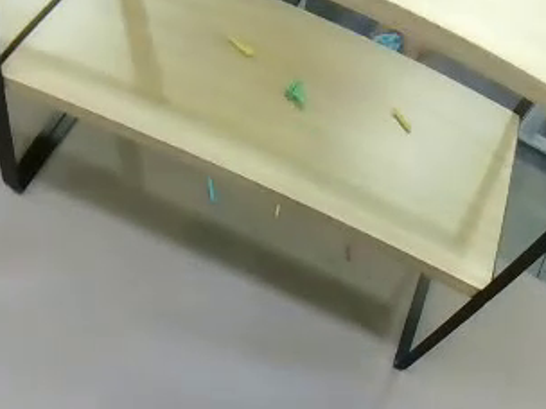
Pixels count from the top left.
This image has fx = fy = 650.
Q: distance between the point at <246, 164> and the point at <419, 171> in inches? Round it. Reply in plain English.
The distance separating the point at <246, 164> and the point at <419, 171> is roughly 5 in.
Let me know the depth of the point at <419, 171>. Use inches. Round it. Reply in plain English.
Relative to the camera, the point at <419, 171> sits at a depth of 19 in.
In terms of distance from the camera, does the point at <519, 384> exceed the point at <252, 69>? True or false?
true
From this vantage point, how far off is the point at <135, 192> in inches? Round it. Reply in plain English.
Seen from the camera, the point at <135, 192> lies at a depth of 24 in.
